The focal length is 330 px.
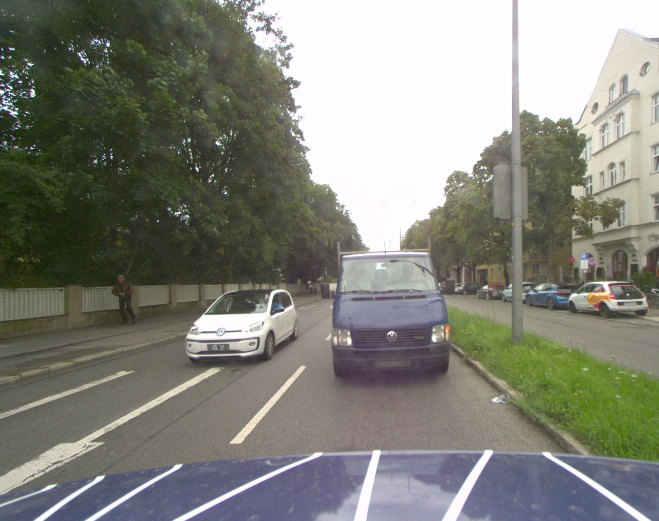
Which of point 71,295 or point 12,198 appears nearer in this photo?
point 12,198

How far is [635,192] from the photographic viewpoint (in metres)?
22.0

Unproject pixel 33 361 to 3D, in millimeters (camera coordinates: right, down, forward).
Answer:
(-6677, 2367, 8590)

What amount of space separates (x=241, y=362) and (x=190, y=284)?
49.0ft

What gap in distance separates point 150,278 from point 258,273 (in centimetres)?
1368

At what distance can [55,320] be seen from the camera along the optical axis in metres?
12.1

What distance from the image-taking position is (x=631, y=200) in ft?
72.5

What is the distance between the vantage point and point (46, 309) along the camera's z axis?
11902 mm

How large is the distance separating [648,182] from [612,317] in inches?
586

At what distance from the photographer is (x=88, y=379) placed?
22.9 feet

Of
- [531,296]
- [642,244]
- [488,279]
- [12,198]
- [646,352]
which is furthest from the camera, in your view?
[488,279]

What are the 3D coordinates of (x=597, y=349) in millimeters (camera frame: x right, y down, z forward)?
(6614, 2163, 7108)

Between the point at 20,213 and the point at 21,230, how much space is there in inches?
16.6

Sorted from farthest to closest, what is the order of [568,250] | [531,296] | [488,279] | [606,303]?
[488,279] → [568,250] → [531,296] → [606,303]

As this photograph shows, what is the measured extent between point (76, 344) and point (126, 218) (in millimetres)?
4352

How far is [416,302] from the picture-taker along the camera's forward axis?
17.2 feet

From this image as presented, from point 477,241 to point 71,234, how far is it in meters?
32.9

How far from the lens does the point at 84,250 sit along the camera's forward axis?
12.8 m

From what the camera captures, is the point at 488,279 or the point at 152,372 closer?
the point at 152,372

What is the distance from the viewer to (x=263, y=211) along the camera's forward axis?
19.1m

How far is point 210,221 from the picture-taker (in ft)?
47.3

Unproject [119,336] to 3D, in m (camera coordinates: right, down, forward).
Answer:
(-6.67, 2.52, 11.77)

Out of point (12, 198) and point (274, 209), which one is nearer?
point (12, 198)
